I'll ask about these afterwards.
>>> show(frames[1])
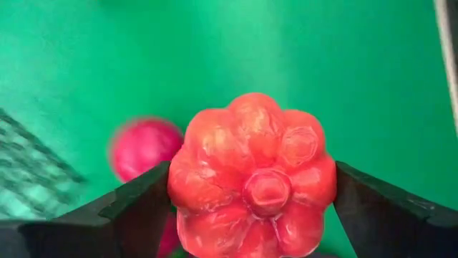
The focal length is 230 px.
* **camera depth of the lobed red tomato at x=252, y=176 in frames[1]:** 8.6 cm
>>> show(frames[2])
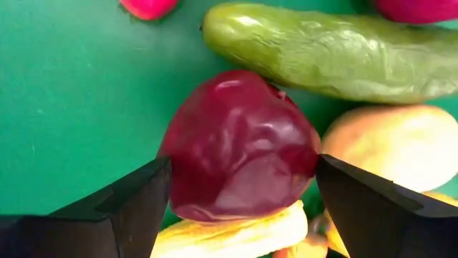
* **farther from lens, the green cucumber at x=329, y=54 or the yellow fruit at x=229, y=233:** the yellow fruit
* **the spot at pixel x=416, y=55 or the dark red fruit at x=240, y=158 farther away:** the spot at pixel x=416, y=55
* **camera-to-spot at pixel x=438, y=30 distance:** 11.3 cm
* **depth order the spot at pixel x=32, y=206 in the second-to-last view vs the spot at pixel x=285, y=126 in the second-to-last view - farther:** the spot at pixel x=32, y=206 in the second-to-last view
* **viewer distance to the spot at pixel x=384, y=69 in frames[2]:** 11.3 cm
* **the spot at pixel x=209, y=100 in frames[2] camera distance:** 9.4 cm
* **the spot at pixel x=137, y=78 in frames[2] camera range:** 14.3 cm
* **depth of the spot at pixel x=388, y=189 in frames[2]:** 7.0 cm
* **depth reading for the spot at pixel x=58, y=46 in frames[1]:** 26.4 cm
